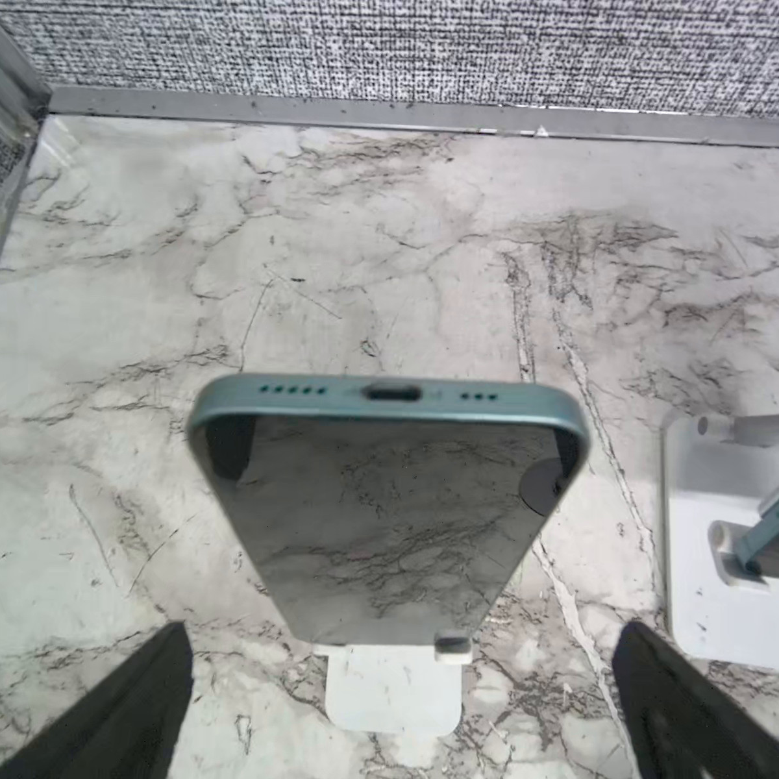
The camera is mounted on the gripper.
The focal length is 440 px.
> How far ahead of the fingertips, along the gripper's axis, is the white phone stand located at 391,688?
About 65 mm, forward only.
